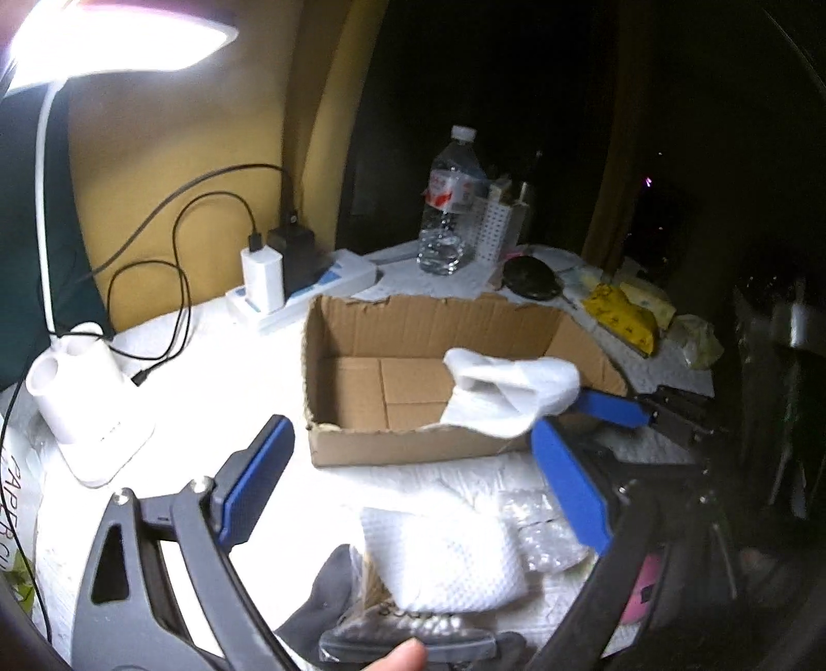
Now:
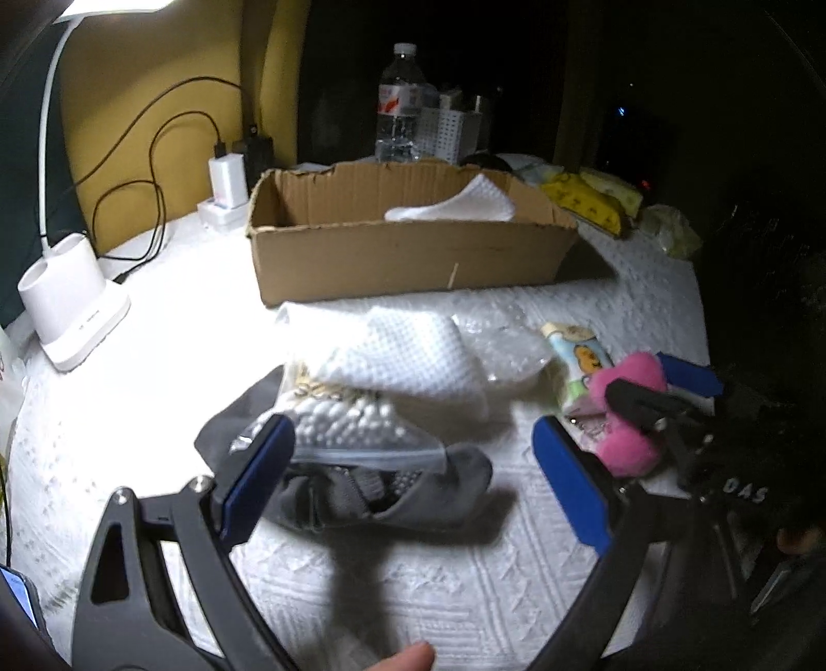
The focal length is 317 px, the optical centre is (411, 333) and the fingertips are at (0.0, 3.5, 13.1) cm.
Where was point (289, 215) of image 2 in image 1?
[333, 342]
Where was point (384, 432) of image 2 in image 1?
[452, 635]
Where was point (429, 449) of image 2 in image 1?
[484, 640]
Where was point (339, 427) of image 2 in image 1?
[417, 635]
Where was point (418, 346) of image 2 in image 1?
[481, 558]
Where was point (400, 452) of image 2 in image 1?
[461, 644]
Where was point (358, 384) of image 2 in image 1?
[438, 611]
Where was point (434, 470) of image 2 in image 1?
[487, 655]
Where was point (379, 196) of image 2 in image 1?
[432, 329]
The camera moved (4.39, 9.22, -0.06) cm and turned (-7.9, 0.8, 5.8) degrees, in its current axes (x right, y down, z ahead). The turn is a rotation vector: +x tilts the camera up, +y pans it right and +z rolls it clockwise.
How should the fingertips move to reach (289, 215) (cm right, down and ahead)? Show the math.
Match in image 1: (333, 342)
Lens distortion: too large to triangulate
Estimated depth ~ 27.7 cm
Right of the camera ~ -11.8 cm
Down from the camera ~ -11.5 cm
Offset = (right, down, depth) - fingertips = (-11.8, -11.5, 27.7) - (0.0, 3.5, 13.1) = (-11.8, -15.0, 14.6) cm
Between the fingers? no
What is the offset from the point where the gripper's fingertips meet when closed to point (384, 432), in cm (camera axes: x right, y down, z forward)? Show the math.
Match in image 1: (452, 635)
Lens distortion: too large to triangulate
Estimated depth ~ 12.2 cm
Right of the camera = (x - centre x) * depth / focal length = (384 - 411) * 12.2 / 317 = -1.0 cm
Down from the camera = (y - centre y) * depth / focal length = (432 - 333) * 12.2 / 317 = 3.8 cm
Offset = (right, down, depth) - fingertips = (-1.0, 3.8, 12.2) - (0.0, 3.5, 13.1) = (-1.0, 0.3, -0.9) cm
Between the fingers? yes
